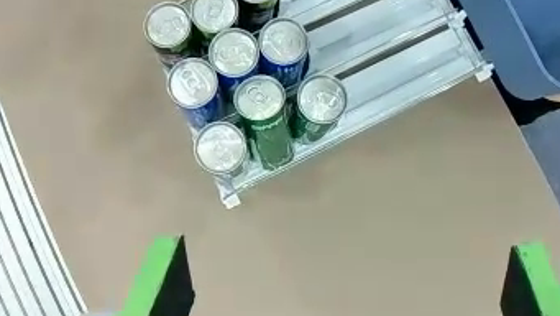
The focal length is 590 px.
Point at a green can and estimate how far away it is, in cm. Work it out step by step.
Location: (260, 99)
Edge pixels: (246, 130), (285, 114)
Apparent size = sqrt((285 - 246)**2 + (130 - 114)**2) = 42 px
True size ~ 4.4 cm
Distance from the camera = focal length * true size / apparent size = 590 * 4.4 / 42 = 61.8 cm
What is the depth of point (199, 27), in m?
0.614
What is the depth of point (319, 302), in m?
0.681
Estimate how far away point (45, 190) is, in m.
0.676
